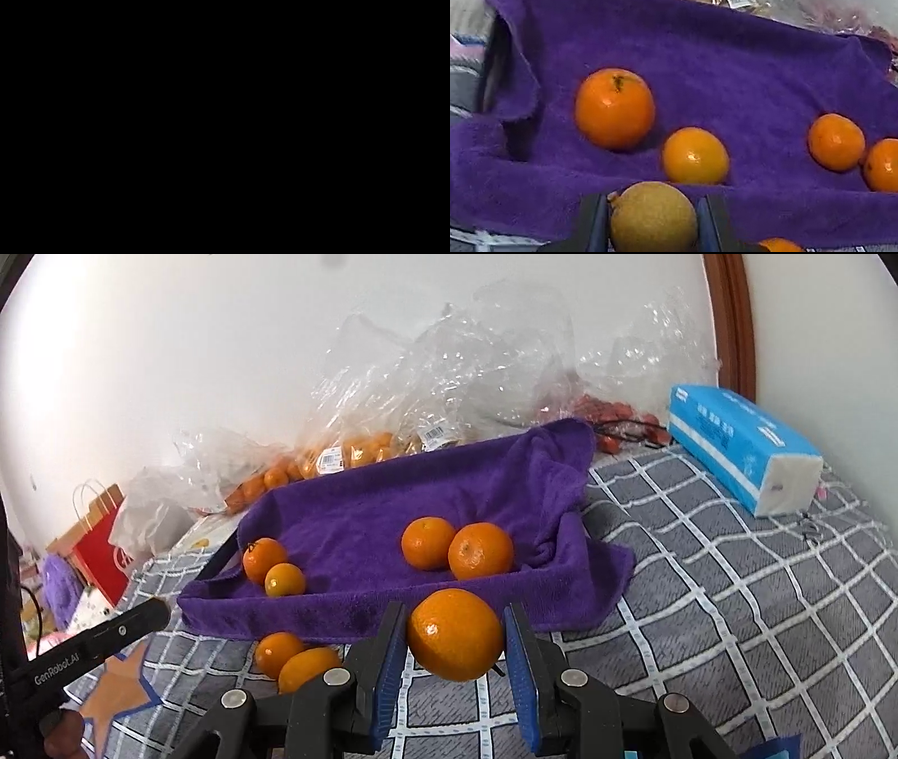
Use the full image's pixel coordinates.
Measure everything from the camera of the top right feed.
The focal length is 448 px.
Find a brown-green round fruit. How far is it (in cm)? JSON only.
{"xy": [654, 225], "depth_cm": 10.8}
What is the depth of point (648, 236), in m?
0.108
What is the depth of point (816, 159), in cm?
28.4
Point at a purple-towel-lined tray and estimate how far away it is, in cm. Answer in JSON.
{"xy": [731, 53], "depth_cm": 38.0}
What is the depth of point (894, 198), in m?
0.228
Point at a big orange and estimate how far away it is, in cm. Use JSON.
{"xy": [615, 108], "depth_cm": 22.4}
